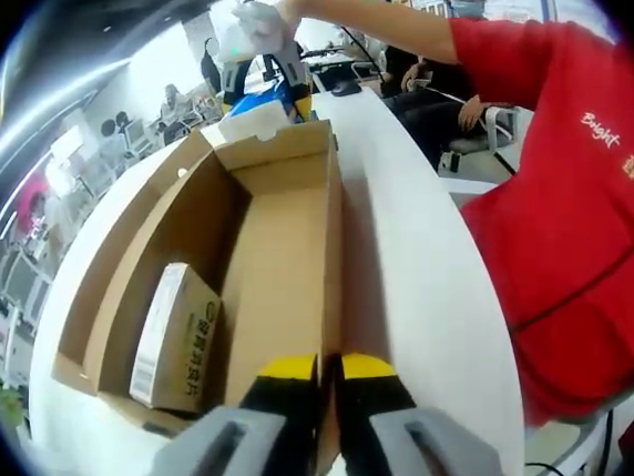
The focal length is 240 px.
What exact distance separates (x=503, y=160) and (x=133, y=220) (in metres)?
2.275

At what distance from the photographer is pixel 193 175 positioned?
231mm

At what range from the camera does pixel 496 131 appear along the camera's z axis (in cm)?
70.2

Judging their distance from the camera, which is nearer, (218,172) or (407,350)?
(407,350)

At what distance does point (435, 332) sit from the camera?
6.26 inches

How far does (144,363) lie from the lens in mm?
116

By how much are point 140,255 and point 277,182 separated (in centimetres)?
19.8

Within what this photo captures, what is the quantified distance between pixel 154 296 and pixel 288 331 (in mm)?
118

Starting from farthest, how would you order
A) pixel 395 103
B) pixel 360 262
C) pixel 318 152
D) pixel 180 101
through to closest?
pixel 180 101
pixel 395 103
pixel 318 152
pixel 360 262

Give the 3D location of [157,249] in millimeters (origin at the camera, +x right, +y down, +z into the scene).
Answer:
(-142, 8, 173)

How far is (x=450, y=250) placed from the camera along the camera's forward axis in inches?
8.08

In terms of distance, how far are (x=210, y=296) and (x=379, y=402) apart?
183 mm

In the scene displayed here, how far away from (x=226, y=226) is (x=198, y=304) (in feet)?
0.428

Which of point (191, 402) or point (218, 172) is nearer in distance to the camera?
point (191, 402)

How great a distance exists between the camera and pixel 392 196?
0.891 feet

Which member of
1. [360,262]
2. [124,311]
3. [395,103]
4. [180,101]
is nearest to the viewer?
[124,311]

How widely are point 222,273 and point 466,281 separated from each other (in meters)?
0.250

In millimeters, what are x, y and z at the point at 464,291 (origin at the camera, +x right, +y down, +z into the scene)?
(132, 45, 174)

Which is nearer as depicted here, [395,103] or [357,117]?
[357,117]

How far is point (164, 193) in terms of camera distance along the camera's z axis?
318 millimetres

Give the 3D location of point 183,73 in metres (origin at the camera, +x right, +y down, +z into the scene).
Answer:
(-2.231, -2.791, 2.710)

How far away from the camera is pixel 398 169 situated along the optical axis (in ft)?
1.010

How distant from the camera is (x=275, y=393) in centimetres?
6.7
